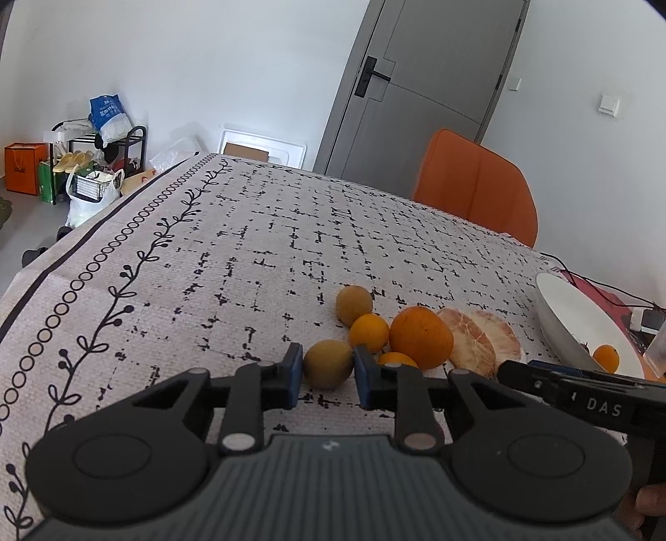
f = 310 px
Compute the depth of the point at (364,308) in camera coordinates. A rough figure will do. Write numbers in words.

twenty centimetres

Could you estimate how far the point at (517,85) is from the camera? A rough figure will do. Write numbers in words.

one hundred twenty-four centimetres

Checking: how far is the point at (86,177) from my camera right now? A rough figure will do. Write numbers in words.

one hundred eleven centimetres

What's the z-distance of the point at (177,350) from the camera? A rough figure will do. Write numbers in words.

fifteen centimetres

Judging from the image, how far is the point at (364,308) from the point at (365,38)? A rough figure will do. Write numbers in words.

one hundred sixty-two centimetres

